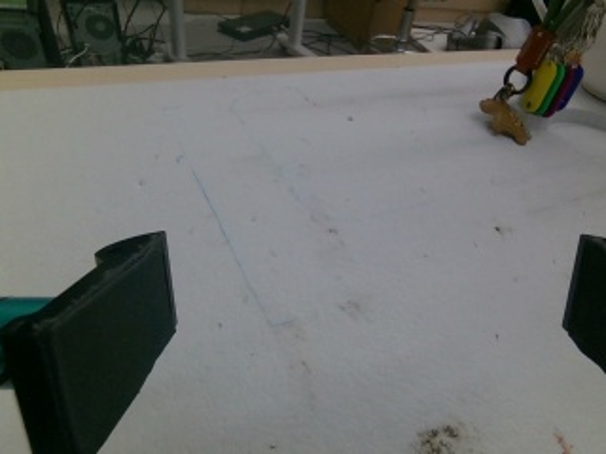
Operator: Okay, the surface at (523,203) versus the surface at (398,282): which one's closer to the camera?
Robot: The surface at (398,282).
Operator: The surface at (478,169) vs the surface at (576,95): is the first one nearer the camera?
Robot: Yep.
Operator: Roughly how far is the surface at (286,165) from the surface at (63,120) in the actual scene, in cm?
Robot: Approximately 16.0 centimetres.
Operator: what depth is the surface at (63,120) at
Measure in cm.
Robot: Approximately 29.8 centimetres.
Operator: Depth estimate for the surface at (286,165), please. Measure in cm.
Robot: Approximately 29.2 centimetres.
